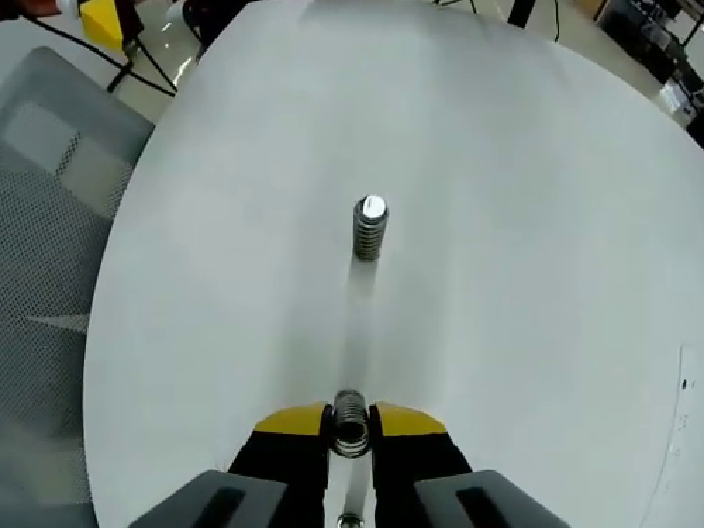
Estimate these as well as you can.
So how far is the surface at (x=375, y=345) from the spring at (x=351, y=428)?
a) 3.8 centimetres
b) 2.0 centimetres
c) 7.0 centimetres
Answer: c
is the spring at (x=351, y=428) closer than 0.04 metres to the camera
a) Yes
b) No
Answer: b
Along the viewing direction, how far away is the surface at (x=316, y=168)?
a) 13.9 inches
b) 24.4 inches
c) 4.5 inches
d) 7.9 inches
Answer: d
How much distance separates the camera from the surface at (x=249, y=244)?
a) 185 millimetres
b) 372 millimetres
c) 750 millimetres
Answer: a
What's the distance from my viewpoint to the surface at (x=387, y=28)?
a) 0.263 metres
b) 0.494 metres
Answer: a
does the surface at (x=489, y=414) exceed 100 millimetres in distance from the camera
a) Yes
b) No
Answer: a
